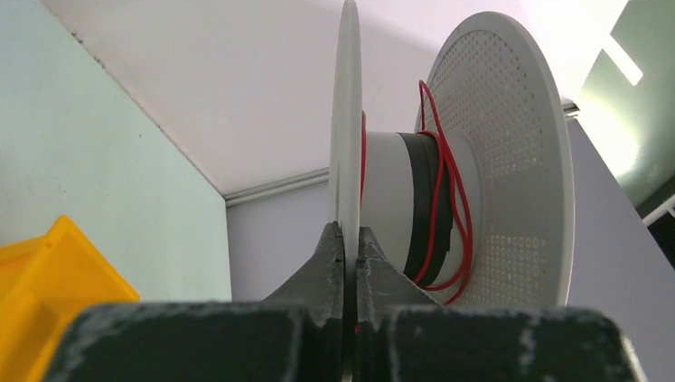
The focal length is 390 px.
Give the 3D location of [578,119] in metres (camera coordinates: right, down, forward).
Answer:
(0.629, -0.186, 0.973)

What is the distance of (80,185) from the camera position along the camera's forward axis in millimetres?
485

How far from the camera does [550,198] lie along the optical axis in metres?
0.12

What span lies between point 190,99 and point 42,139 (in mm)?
303

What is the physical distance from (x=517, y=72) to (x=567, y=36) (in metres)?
0.81

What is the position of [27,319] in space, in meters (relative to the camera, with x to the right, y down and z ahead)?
(-0.280, 0.116, 0.365)

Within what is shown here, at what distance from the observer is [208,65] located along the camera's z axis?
664 mm

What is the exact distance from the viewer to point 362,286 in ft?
0.30

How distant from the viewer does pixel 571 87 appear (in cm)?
92.4

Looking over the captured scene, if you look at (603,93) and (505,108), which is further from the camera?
(603,93)

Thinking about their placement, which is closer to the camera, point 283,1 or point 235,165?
point 283,1

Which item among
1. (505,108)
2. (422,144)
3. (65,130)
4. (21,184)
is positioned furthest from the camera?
(65,130)

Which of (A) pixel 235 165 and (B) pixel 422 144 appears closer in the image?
(B) pixel 422 144

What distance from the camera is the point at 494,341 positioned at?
32 mm

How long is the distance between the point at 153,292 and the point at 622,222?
94.5cm

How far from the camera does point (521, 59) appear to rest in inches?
5.43

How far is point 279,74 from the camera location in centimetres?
71.3

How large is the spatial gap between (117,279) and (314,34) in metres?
0.47

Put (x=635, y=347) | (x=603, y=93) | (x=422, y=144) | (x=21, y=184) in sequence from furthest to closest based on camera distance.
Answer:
(x=603, y=93)
(x=635, y=347)
(x=21, y=184)
(x=422, y=144)

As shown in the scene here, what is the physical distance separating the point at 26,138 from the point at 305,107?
0.47 meters

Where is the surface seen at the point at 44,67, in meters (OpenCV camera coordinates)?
(-0.349, -0.148, 0.478)

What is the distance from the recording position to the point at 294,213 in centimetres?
99.3

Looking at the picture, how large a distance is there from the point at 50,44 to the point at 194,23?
18.6cm
